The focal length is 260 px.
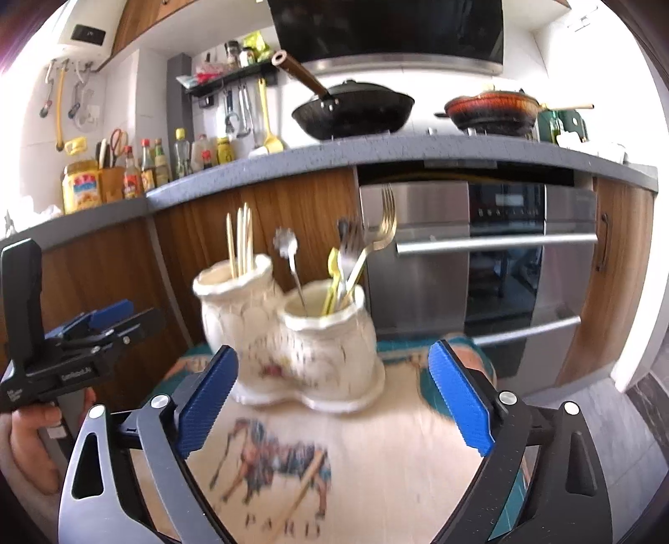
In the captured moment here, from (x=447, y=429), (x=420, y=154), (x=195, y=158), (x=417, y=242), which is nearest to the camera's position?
(x=447, y=429)

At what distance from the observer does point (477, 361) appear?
27.9cm

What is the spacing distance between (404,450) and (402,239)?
35.1 cm

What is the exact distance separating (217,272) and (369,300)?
31.3 centimetres

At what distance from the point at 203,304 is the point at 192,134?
1.09 metres

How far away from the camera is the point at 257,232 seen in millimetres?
475

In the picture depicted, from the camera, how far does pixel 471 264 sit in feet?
1.48

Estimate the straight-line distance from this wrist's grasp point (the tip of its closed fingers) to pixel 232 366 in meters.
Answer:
0.05

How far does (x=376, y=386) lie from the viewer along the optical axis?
9.63 inches

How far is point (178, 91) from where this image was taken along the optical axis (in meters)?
0.77

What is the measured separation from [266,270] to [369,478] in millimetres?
207

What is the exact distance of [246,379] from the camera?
0.24 meters

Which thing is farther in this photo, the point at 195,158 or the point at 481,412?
the point at 195,158

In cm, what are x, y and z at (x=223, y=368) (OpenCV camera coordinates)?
(-4.6, 3.8, 9.6)

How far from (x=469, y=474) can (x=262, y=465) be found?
0.604 ft

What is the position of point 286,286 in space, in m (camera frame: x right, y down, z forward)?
(-0.096, 0.020, 0.509)

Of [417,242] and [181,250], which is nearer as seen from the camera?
[417,242]

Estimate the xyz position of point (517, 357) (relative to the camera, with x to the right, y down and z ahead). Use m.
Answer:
(0.468, 0.208, 0.518)

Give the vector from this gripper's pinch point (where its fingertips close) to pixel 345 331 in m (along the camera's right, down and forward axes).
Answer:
(0.007, 0.008, 0.079)

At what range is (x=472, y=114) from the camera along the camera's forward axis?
538 mm

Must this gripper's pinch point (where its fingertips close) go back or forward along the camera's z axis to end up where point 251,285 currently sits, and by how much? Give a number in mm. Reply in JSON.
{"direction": "forward", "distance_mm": 87}

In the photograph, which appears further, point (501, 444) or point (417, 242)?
point (417, 242)

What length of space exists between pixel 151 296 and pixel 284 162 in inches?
16.60

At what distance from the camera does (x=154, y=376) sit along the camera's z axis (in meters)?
0.45

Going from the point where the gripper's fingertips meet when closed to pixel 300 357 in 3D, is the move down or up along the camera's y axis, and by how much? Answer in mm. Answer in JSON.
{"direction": "down", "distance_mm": 32}

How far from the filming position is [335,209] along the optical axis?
44.5 centimetres

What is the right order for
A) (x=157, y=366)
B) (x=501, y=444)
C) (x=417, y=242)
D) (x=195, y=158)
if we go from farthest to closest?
(x=195, y=158) > (x=157, y=366) > (x=417, y=242) > (x=501, y=444)
